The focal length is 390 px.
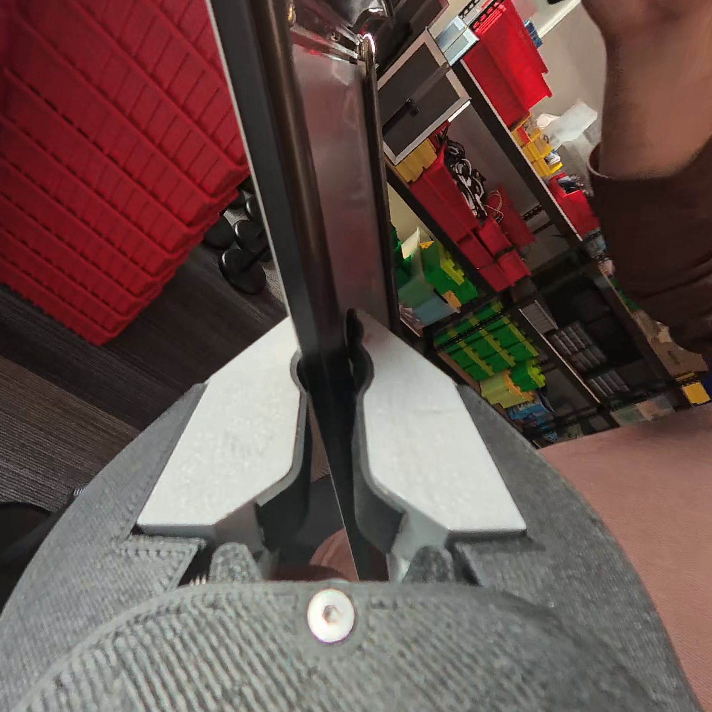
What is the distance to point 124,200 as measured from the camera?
0.785m

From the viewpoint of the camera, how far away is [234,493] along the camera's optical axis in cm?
6.8

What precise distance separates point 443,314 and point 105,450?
80.58 inches

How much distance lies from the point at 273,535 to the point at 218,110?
781mm

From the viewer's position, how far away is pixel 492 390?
2.934m

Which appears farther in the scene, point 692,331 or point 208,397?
point 692,331

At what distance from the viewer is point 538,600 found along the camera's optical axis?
57 millimetres

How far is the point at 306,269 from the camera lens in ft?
0.282

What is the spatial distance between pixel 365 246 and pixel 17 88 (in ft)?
3.020

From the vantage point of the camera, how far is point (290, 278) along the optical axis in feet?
0.287

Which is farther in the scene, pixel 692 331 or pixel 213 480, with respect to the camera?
pixel 692 331

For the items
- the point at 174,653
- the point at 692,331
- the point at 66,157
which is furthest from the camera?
the point at 66,157

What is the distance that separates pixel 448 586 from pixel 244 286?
5.650 feet

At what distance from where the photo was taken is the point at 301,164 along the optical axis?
0.078m

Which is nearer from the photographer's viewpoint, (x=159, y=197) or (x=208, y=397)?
(x=208, y=397)

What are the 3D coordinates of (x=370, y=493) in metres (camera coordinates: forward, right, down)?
(0.072, 0.002, 0.025)

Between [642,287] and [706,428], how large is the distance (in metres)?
0.157

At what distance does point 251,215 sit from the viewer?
6.481 feet

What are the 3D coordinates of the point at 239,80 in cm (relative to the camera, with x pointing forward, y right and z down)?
(6.8, -2.1, -5.0)

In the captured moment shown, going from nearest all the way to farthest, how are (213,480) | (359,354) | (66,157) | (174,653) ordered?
(174,653) < (213,480) < (359,354) < (66,157)

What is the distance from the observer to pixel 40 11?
0.587m

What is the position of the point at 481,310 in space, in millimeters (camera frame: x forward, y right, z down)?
(2615, 829, -310)

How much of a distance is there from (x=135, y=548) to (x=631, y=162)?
16.59 inches
